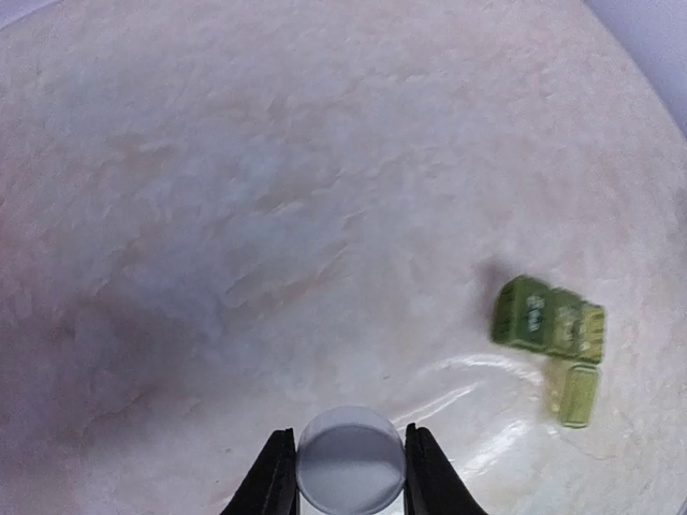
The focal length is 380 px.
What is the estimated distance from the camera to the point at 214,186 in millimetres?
203

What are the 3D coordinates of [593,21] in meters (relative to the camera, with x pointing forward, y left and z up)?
(0.411, -0.379, 0.360)

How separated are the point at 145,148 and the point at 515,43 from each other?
1.161ft

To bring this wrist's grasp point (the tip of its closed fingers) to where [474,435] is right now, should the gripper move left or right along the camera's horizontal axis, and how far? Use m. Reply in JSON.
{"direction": "right", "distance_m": 0.075}

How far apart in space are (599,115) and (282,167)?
1.118 ft

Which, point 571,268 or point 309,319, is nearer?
point 309,319

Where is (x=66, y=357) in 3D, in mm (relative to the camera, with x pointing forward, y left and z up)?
(157, 146, -52)

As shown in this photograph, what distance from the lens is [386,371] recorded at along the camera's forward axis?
0.196 meters

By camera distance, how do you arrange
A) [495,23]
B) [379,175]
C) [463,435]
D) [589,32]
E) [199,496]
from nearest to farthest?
[199,496]
[463,435]
[379,175]
[495,23]
[589,32]

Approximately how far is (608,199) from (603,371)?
0.155 meters

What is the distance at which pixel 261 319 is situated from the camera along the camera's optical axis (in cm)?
18.9

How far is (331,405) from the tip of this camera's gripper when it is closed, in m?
0.093

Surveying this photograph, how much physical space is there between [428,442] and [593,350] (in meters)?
0.193

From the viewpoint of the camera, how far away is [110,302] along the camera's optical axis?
17.2cm

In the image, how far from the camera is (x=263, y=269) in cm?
19.6

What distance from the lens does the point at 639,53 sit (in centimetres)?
45.1

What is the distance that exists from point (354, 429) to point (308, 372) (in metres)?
0.104

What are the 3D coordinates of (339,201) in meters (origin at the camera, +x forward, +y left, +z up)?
(0.218, 0.003, 0.033)

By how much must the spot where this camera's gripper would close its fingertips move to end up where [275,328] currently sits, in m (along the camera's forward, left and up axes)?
(0.095, 0.037, 0.015)

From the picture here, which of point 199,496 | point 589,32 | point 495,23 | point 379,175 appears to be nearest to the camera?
point 199,496

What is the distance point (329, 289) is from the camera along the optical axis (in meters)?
0.201

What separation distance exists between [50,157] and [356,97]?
208 mm

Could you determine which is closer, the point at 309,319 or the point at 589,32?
the point at 309,319

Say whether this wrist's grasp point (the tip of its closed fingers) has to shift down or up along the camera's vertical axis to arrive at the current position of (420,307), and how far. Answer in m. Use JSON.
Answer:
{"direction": "up", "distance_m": 0.023}

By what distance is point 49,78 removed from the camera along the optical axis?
0.197m

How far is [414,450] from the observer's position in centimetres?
8.0

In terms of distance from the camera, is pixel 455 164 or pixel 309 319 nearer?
pixel 309 319
